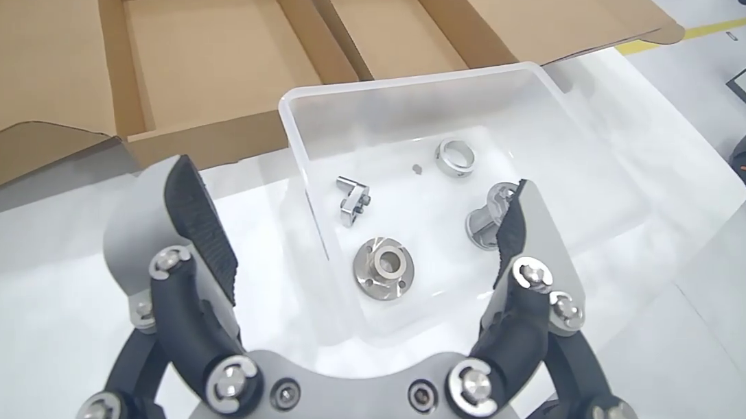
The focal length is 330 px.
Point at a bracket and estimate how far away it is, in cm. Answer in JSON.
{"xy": [349, 203], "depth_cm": 31.8}
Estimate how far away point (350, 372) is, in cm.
25.9
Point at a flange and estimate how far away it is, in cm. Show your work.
Location: (386, 268)
Edges: (360, 246), (406, 291)
Apparent span = sqrt((406 - 360)^2 + (291 - 246)^2) = 64 px
Real span: about 5.7 cm
Distance = focal length * real span / apparent span = 330 * 5.7 / 64 = 29.4 cm
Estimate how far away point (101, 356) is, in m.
0.235
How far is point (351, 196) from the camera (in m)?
0.322
